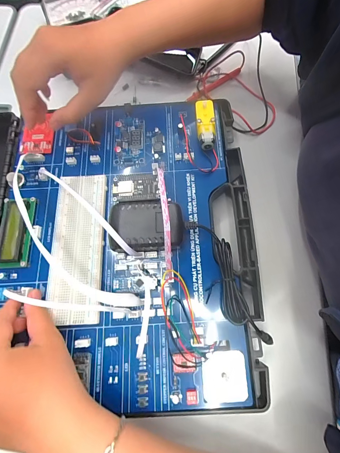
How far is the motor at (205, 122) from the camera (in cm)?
32.6
